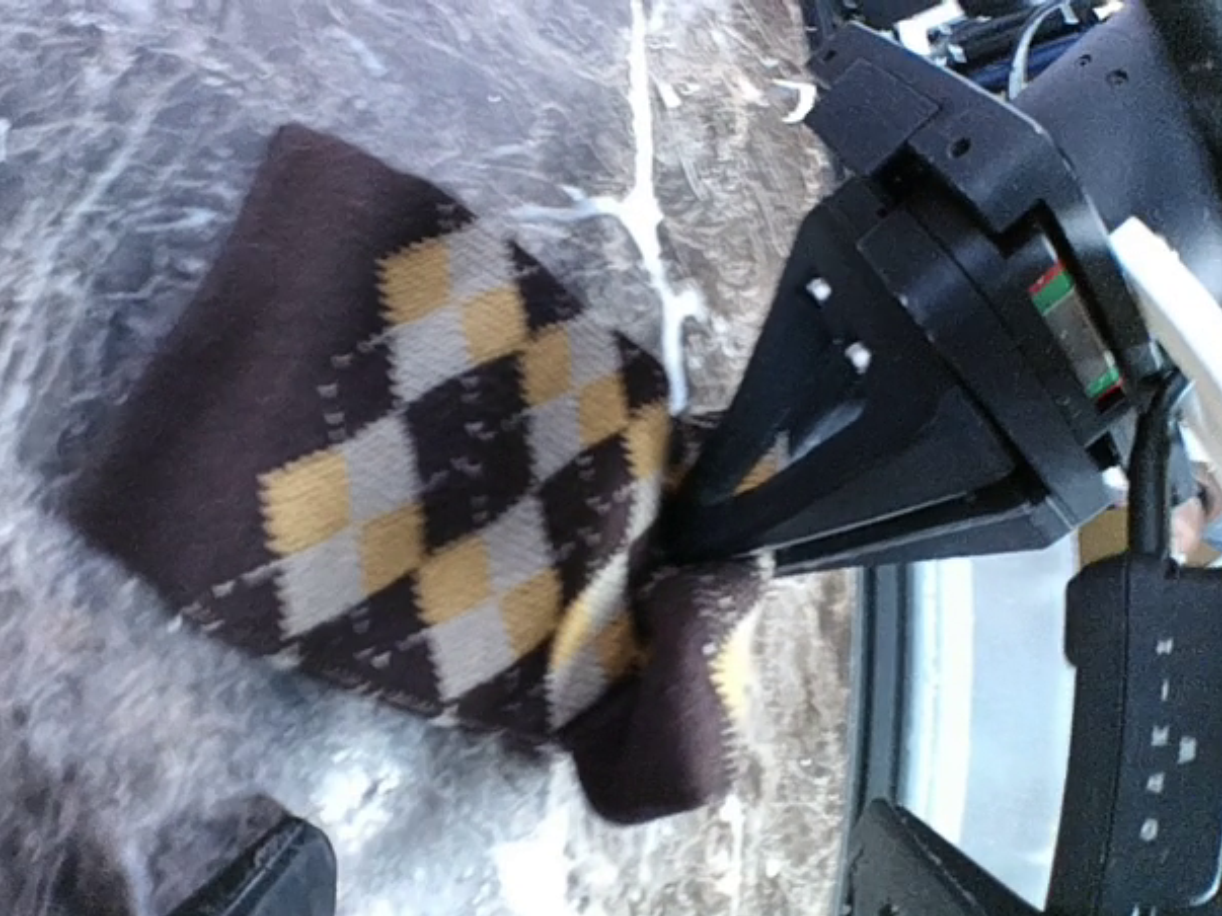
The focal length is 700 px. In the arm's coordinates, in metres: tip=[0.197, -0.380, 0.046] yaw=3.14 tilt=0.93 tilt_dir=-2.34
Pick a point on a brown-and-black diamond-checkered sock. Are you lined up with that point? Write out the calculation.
Brown-and-black diamond-checkered sock: pixel (382, 465)
Going straight down, the gripper lands at: (461, 807)
Error right in the image: about -0.018 m
Error up in the image: about 0.060 m
Image right, in the arm's axes = (cos(yaw), sin(yaw)) = (cos(3.14), sin(3.14)) = (-1.000, 0.002)
Image up, in the arm's axes = (-sin(yaw), cos(yaw)) = (-0.002, -1.000)
Move = error right * image right + error up * image up = -0.018 * (-1.000, 0.002) + 0.060 * (-0.002, -1.000) = (0.018, -0.060) m
Target = tip + move = (0.197, -0.380) + (0.018, -0.060) = (0.215, -0.440) m
Length of the move = sqrt(0.018^2 + (-0.060)^2) = 0.063 m
Lined up (within 0.02 m)? 0.063 >= 0.02, so no
